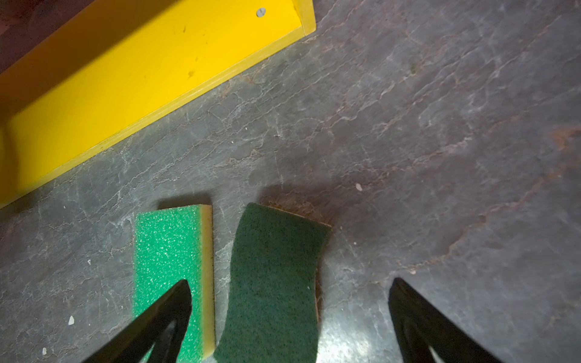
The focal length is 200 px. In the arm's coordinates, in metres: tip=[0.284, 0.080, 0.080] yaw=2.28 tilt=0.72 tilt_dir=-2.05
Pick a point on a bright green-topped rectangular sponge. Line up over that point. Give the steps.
Bright green-topped rectangular sponge: at (167, 245)
Where the gripper would land: (306, 269)
Gap right in the image: about -0.121 m
Gap up in the image: about 0.011 m
Image right, in the arm's axes = (cos(yaw), sin(yaw)) = (cos(2.28), sin(2.28)) = (-0.651, 0.759)
Image up, in the arm's axes = (-sin(yaw), cos(yaw)) = (-0.759, -0.651)
Move = gap right * image right + gap up * image up = -0.121 * (-0.651, 0.759) + 0.011 * (-0.759, -0.651) = (0.070, -0.099) m
Goal = tip + move = (0.284, 0.080) + (0.070, -0.099) = (0.354, -0.019) m
Length of the move = sqrt(0.070^2 + (-0.099)^2) = 0.121 m
Lined up before moving (within 0.02 m)? 0.121 >= 0.02, so no
